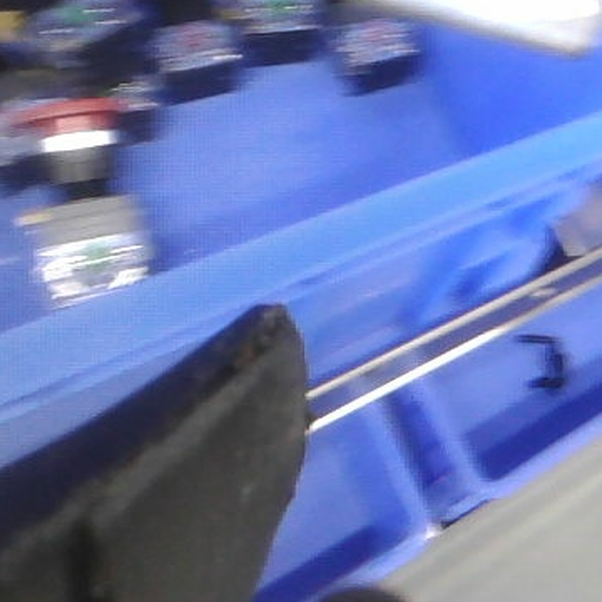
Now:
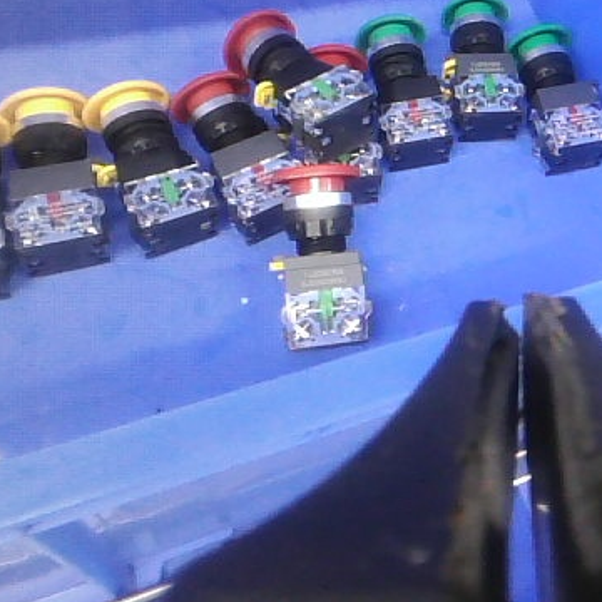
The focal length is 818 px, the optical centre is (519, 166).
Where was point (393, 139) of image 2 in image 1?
[161, 68]
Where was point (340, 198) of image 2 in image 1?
[100, 137]
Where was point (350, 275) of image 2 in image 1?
[115, 221]
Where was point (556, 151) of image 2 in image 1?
[349, 70]
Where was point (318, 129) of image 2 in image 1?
[65, 62]
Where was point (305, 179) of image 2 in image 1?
[51, 120]
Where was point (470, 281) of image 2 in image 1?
[268, 214]
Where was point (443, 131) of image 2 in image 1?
[222, 56]
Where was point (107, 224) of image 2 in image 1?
out of view
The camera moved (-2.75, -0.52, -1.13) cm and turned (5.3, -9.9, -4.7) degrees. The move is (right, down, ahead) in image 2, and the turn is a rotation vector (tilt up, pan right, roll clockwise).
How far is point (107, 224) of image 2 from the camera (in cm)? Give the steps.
Same point in image 1: out of view, so can't triangulate
Depth by eye ≈ 36.5 cm
